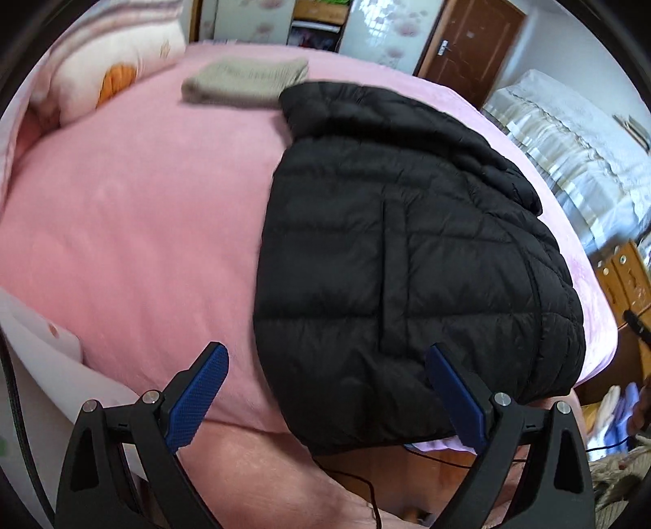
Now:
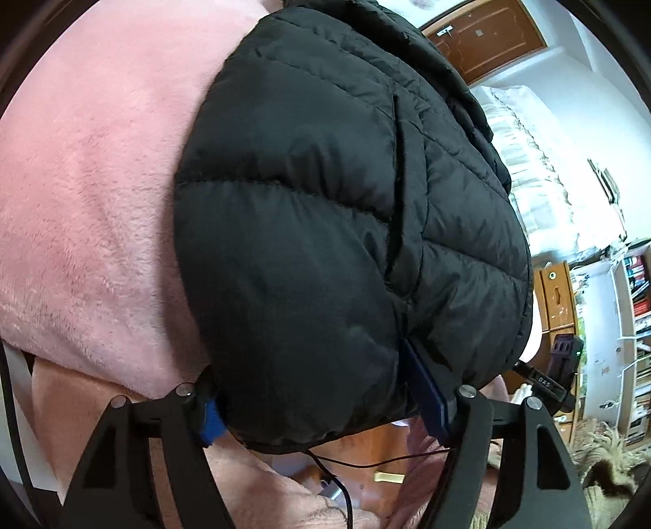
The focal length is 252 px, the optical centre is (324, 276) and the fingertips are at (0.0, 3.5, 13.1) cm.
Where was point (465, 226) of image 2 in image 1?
[444, 296]
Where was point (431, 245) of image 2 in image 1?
[414, 320]
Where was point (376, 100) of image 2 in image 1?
[363, 225]
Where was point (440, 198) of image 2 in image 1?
[418, 284]
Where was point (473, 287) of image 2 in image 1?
[462, 337]
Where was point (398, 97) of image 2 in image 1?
[386, 203]
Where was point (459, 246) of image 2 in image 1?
[442, 312]
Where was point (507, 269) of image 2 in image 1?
[506, 309]
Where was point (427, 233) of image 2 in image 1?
[410, 313]
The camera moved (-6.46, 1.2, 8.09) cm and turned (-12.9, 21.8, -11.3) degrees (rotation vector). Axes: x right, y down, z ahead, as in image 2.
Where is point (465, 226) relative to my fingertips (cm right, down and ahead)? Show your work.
Same point in image 1: (444, 296)
Lens distortion: large, but it has little effect on this depth
Corrected for the turn = (444, 296) rotated by (12.9, -21.8, 11.3) degrees = (340, 252)
Disparity in x = 340 - 465 = -125 px
Pixels from centre = 340 - 324 = 16 px
Depth = (focal length · move right - pixels from centre · move ahead) / disparity = (252 · (-6.46) - 16 · 8.09) / (-125) = (-1627.92 - 129.44) / (-125) = -1757.36 / (-125) = 14.1 cm
Right of the camera ≈ 9.1 cm
Down from the camera ≈ -3.3 cm
Offset = (right, down, depth) - fingertips = (9.1, -3.3, 14.1) - (0.0, 3.5, 13.1) = (9.1, -6.8, 1.0) cm
If I closed now, would that point be between the fingertips? no
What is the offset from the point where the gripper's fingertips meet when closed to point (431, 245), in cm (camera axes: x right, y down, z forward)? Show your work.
Same point in image 1: (414, 320)
Lens distortion: small
Corrected for the turn = (414, 320) rotated by (12.9, -21.8, 11.3) degrees = (310, 268)
Disparity in x = 310 - 431 = -121 px
Pixels from centre = 310 - 324 = -14 px
Depth = (focal length · move right - pixels from centre · move ahead) / disparity = (252 · (-6.46) - (-14) · 8.09) / (-121) = (-1627.92 - (-113.26)) / (-121) = -1514.66 / (-121) = 12.5 cm
Right of the camera ≈ 5.8 cm
Down from the camera ≈ -1.7 cm
Offset = (right, down, depth) - fingertips = (5.8, -1.7, 12.5) - (0.0, 3.5, 13.1) = (5.8, -5.2, -0.6) cm
If I closed now, would that point be between the fingertips? no
